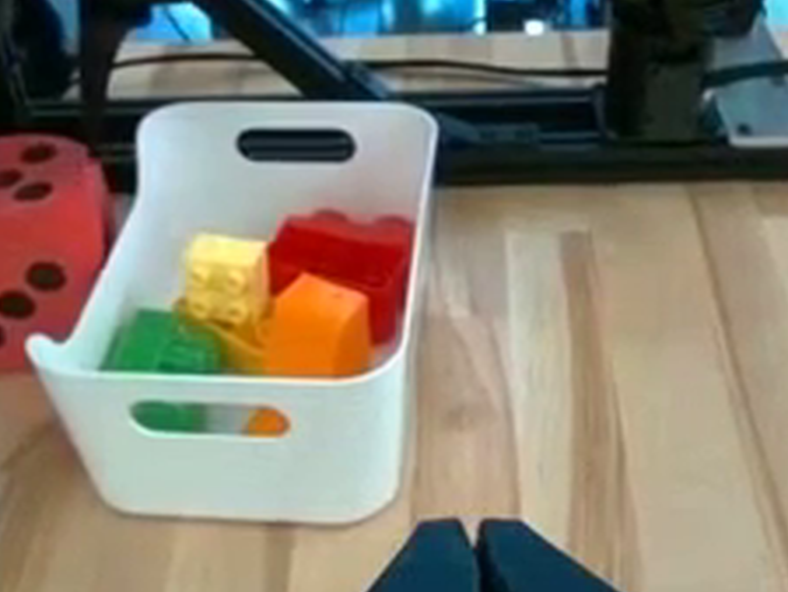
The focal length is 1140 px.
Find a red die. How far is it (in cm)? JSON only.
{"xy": [12, 201], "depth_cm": 47.6}
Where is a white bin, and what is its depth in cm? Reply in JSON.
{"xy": [323, 471], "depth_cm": 41.8}
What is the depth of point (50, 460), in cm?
47.8
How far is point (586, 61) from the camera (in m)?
0.706
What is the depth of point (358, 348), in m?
0.465
